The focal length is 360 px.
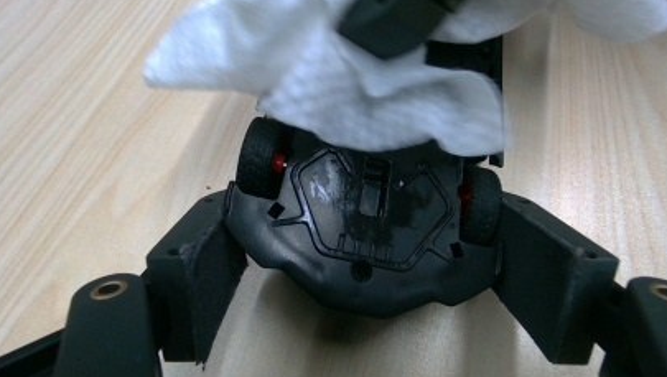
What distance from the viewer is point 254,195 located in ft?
0.265

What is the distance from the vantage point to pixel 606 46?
13.6cm

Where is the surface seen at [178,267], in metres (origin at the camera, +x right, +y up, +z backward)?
(-0.028, -0.014, -0.064)

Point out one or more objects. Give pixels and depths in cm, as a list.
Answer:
- wipe [351,74]: 7.7 cm
- black toy car [368,229]: 7.7 cm

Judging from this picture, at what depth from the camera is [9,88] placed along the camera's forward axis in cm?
17.3

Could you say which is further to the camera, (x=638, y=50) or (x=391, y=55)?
(x=638, y=50)

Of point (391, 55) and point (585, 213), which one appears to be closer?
point (391, 55)

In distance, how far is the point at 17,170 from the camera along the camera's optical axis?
147 millimetres

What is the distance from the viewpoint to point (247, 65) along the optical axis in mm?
74

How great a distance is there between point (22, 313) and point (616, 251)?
7.36 inches

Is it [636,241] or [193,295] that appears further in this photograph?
[636,241]

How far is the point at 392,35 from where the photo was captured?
74mm

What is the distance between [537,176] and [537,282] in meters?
0.057

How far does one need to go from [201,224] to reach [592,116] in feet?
0.429

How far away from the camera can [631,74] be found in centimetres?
12.9

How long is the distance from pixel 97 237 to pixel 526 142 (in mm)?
154

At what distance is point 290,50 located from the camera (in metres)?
0.074

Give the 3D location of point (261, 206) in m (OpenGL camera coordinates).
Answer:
(-0.016, -0.004, -0.080)
